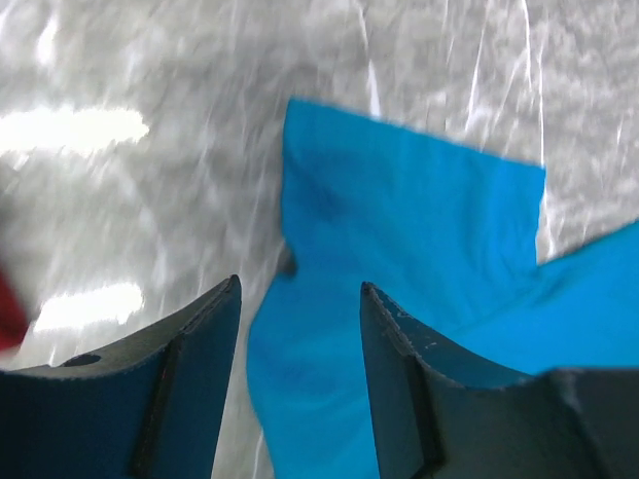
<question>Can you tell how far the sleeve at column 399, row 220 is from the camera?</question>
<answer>22.8 cm</answer>
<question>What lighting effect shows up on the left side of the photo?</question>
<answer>Bright white glare from reflected lights</answer>
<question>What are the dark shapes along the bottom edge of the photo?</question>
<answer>They are the black fingers of the gripper.</answer>
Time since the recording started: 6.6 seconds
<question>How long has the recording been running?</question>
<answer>The recording has been running for 6.6 seconds.</answer>
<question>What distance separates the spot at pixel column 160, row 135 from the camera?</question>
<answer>17.9 cm</answer>
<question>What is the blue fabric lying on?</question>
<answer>A shiny grey surface</answer>
